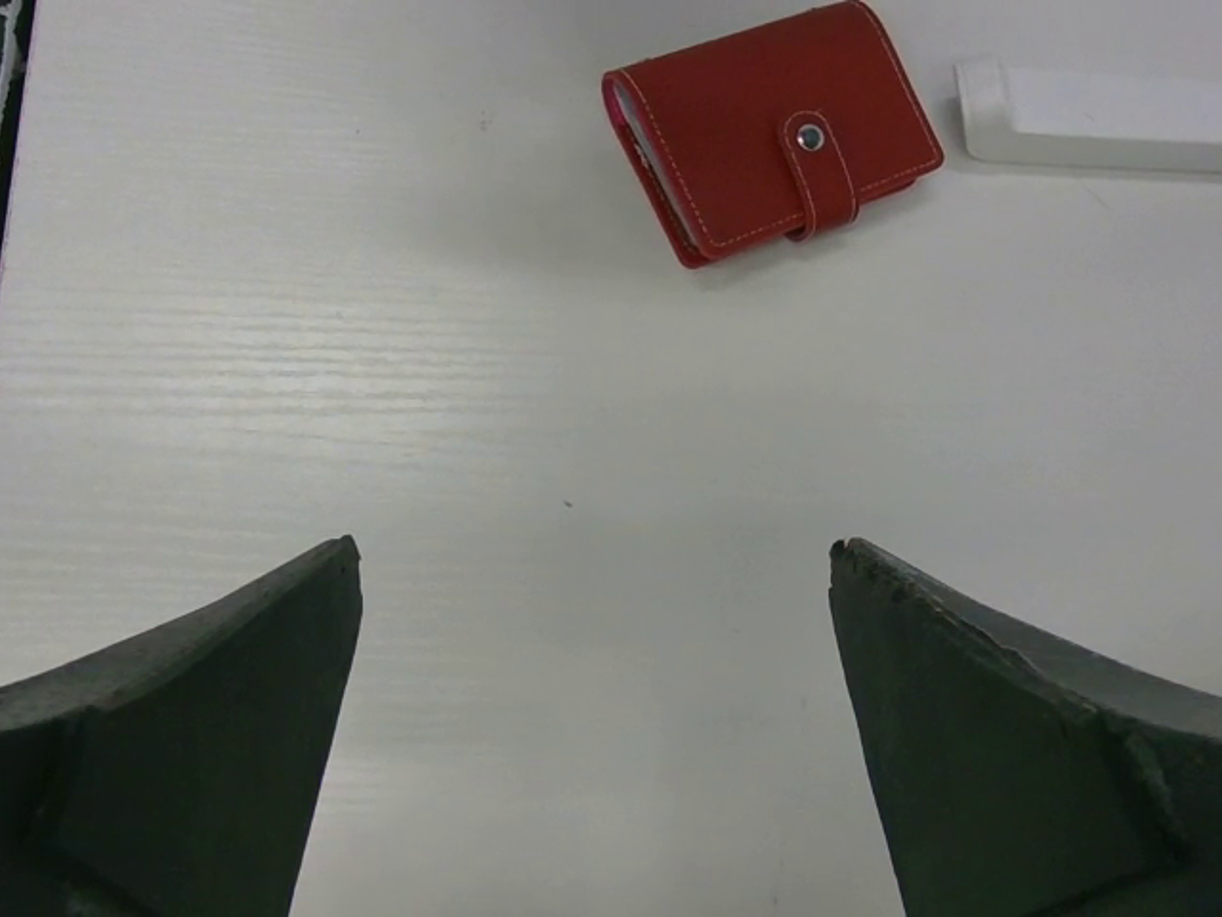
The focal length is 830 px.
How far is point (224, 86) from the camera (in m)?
0.270
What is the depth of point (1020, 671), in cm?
8.6
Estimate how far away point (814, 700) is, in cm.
26.8
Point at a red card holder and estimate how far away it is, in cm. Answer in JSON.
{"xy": [770, 125], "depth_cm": 28.4}
